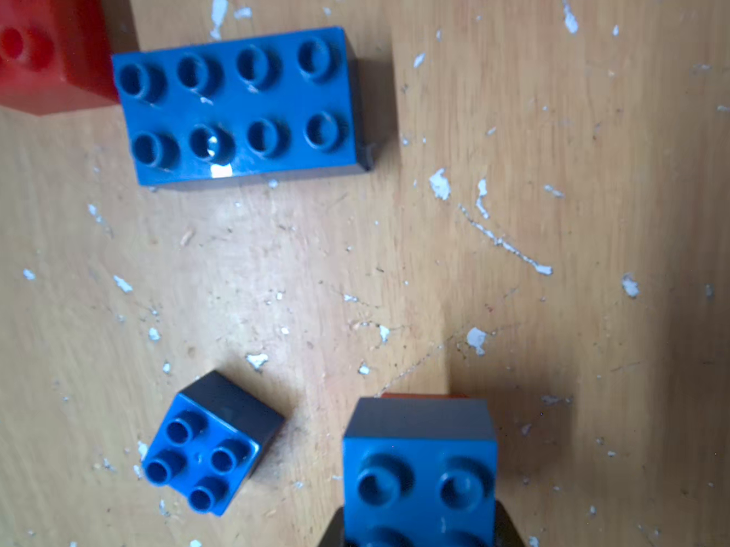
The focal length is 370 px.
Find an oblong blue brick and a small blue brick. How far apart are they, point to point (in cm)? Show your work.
Oblong blue brick: at (420, 524), depth ≈ 7.7 cm
Small blue brick: at (209, 444), depth ≈ 12.0 cm
Gap across the image ≈ 6.7 cm
Depth gap = 12.0 - 7.7 = 4.3 cm
Total distance = sqrt(gap across the image^2 + depth gap^2) = sqrt(6.7^2 + 4.3^2) = 8.0 cm
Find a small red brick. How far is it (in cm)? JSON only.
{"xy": [22, 51], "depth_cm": 9.6}
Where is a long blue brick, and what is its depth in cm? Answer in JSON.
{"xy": [239, 107], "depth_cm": 9.7}
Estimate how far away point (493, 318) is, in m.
0.12
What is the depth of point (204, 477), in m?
0.12
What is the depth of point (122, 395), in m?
0.14
